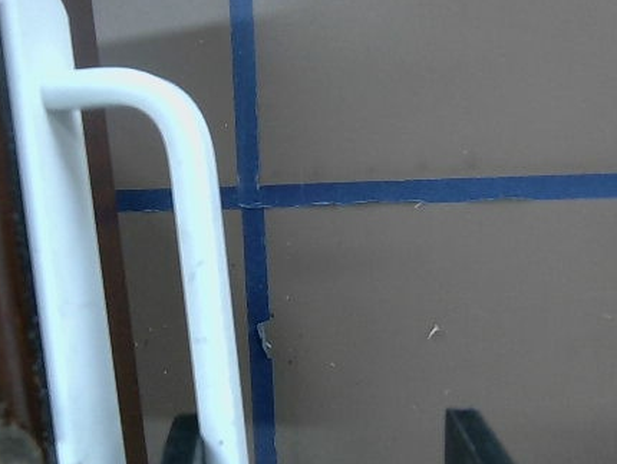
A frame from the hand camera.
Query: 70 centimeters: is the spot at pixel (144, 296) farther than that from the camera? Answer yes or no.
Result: No
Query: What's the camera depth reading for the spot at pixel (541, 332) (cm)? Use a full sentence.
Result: The range from the camera to the spot at pixel (541, 332) is 27.7 centimeters.
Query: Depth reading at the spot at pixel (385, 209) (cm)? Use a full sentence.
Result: The distance between the camera and the spot at pixel (385, 209) comes out to 27.8 centimeters.
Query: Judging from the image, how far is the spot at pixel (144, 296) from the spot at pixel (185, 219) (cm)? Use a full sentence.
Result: The distance from the spot at pixel (144, 296) to the spot at pixel (185, 219) is 17.7 centimeters.
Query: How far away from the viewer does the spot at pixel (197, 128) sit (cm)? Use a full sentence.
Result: Relative to the camera, the spot at pixel (197, 128) sits at a depth of 12.9 centimeters.
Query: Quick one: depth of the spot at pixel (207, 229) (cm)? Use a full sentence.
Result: The spot at pixel (207, 229) lies at roughly 13.0 centimeters from the camera.
